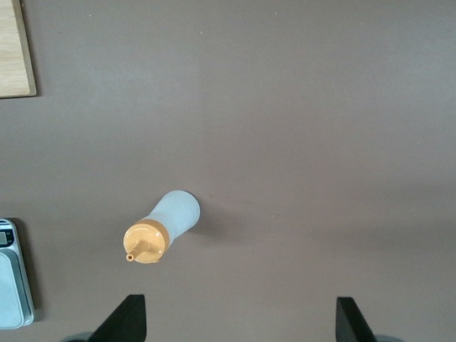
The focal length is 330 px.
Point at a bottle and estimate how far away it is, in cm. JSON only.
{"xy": [149, 238], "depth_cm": 40.2}
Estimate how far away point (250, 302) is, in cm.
59.0
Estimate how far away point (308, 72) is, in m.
0.51
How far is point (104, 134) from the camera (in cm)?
53.9
